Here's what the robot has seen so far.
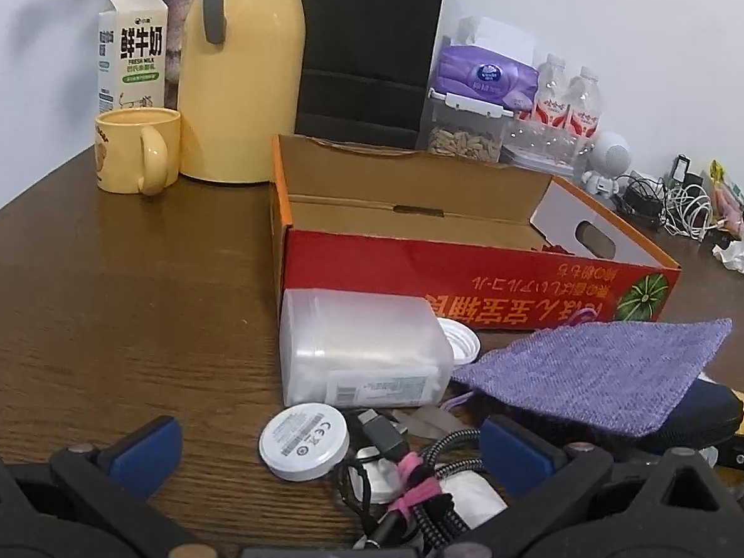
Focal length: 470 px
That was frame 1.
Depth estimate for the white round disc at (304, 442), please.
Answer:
19.8 cm
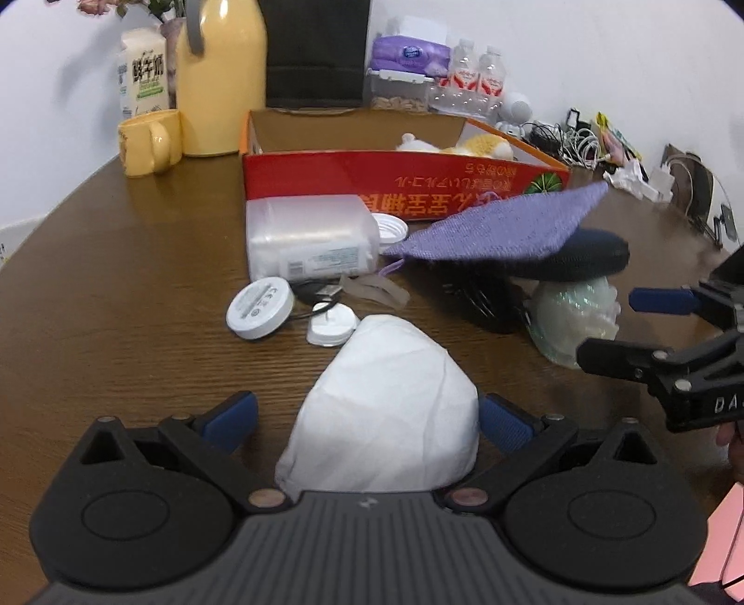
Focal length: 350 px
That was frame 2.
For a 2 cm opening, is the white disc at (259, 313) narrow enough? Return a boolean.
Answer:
false
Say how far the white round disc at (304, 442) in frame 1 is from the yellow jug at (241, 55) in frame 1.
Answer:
39.4 cm
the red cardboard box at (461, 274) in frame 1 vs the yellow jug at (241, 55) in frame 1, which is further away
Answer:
the yellow jug
